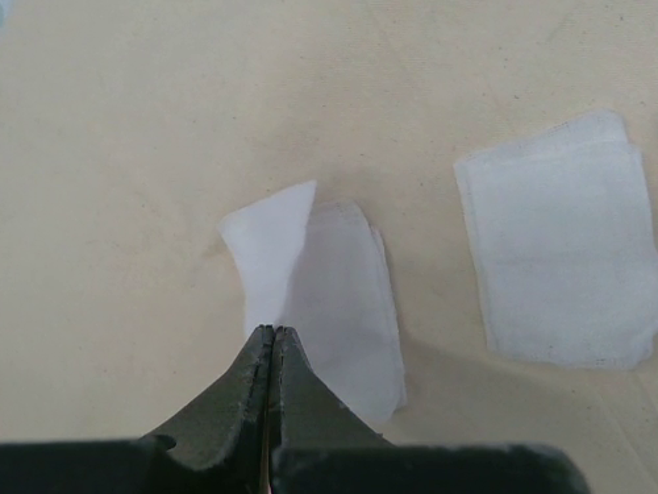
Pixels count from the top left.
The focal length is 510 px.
### Range to point (259, 90), in centimetres?
20.1

### Depth reading at point (504, 40), in centimetres?
16.7

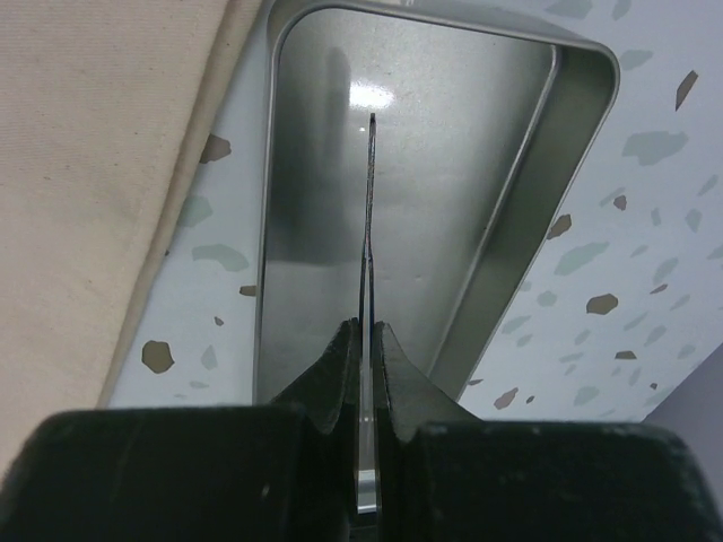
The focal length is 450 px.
### Range to point (184, 145), in centimetres?
12.3

### Depth reading at point (560, 62), in centimetres?
13.4

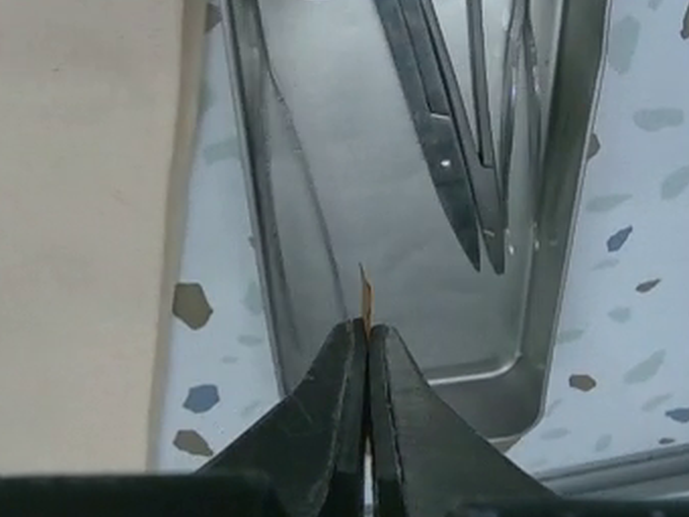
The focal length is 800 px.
### Range to point (199, 96), in centimetres?
21.2

### Depth reading at point (373, 266), in centimetres?
25.8

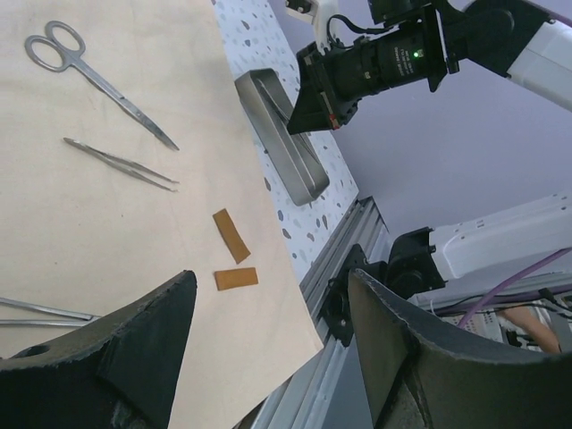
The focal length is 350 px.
### Range to point (168, 287), in centimetres?
11.9

### Depth reading at point (485, 186), in centimetres?
69.7

